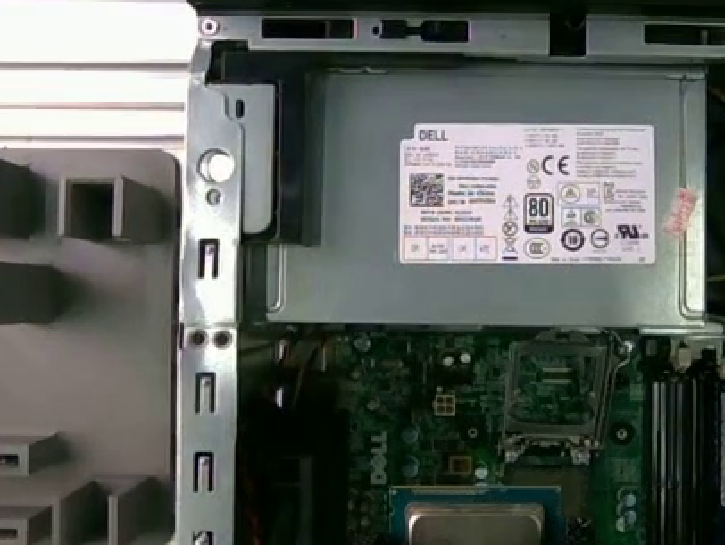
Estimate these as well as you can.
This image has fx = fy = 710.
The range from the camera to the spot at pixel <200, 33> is 21.3 centimeters.
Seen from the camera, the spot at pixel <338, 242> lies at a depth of 21.5 centimeters.
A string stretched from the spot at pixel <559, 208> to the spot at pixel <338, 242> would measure 6.8 centimeters.
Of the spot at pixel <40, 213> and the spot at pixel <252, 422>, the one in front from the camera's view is the spot at pixel <252, 422>.
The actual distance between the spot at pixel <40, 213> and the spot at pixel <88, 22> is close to 10.6 centimeters.
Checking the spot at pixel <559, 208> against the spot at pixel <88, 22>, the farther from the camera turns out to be the spot at pixel <88, 22>.
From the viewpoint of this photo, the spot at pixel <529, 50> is 20.3 centimeters away.
